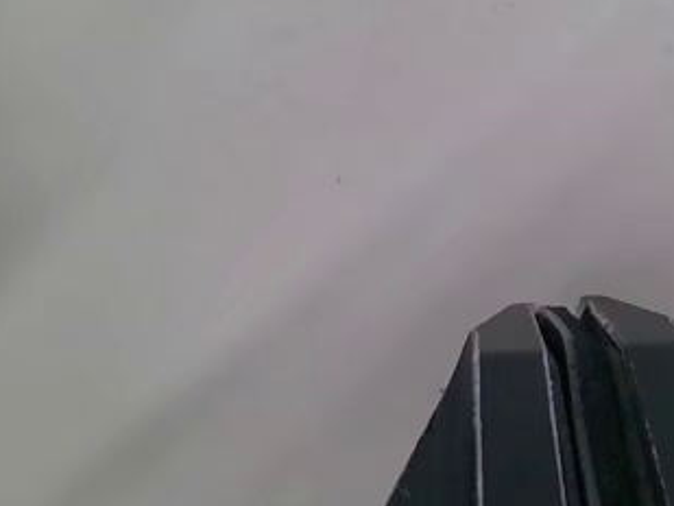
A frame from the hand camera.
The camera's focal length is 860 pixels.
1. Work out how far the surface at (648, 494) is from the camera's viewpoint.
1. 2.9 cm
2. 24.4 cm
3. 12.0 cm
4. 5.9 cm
4
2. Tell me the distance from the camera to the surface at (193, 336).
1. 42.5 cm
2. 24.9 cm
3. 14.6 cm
3
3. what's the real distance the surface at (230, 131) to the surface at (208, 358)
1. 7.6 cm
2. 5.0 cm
2
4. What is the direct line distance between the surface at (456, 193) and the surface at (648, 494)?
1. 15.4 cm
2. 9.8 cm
2
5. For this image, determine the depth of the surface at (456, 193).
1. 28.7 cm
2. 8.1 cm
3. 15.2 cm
3
